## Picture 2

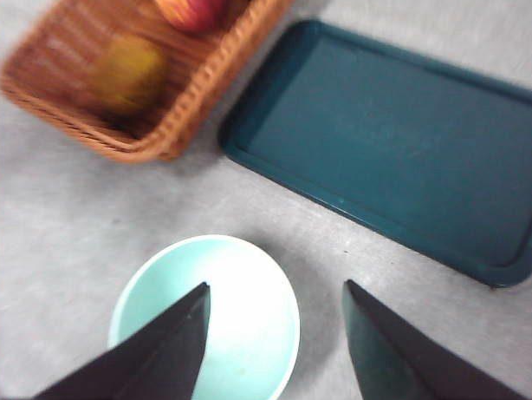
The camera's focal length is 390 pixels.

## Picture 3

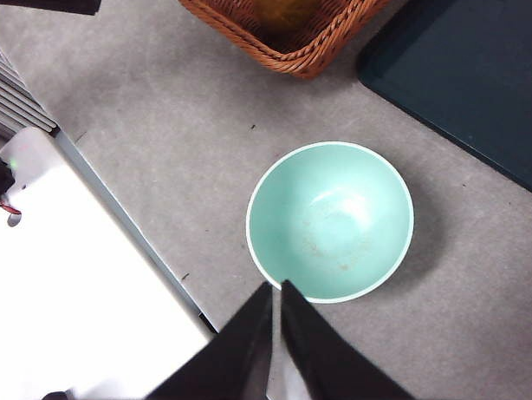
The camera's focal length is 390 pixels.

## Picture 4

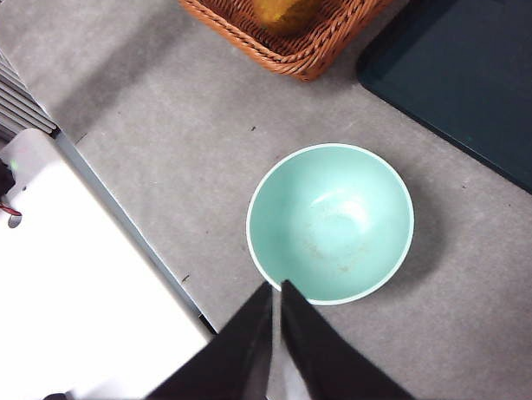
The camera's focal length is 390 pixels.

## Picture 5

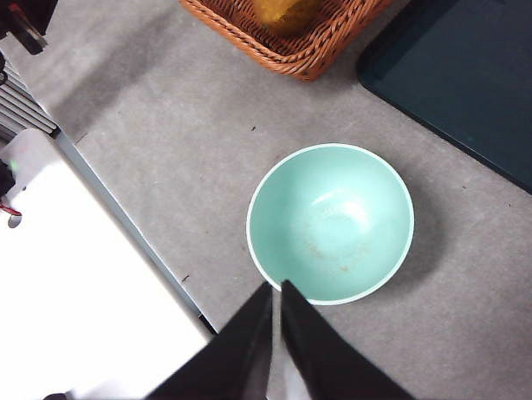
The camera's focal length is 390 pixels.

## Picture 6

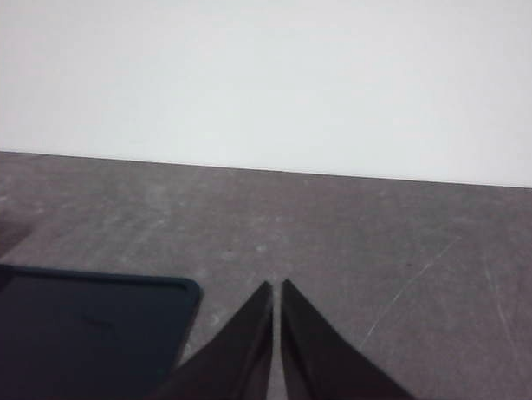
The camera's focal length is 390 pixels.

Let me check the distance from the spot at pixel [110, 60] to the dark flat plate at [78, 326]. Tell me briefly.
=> My estimate is 49.7 cm.
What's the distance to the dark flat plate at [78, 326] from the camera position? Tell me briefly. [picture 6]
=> Looks like 36.9 cm.
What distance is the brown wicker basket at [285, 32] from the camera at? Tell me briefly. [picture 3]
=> It's about 39.1 cm away.
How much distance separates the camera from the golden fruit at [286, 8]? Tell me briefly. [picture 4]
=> 36.9 cm.
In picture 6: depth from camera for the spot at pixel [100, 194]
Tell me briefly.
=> 63.2 cm.
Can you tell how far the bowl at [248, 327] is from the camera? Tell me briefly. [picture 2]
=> 29.0 cm, roughly.
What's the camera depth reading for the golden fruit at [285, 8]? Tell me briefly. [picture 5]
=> 36.9 cm from the camera.
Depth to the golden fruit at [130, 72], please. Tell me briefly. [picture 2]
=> The depth is 33.7 cm.
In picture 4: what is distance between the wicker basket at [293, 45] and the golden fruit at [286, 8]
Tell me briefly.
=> Close to 3.8 cm.
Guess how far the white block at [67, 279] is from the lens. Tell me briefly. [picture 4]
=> Its depth is about 39.2 cm.
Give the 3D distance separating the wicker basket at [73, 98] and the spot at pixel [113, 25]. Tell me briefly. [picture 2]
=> Looks like 8.7 cm.
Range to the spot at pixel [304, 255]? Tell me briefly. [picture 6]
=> It's 49.6 cm away.
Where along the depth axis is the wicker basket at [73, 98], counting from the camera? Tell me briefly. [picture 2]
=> The depth is 39.0 cm.
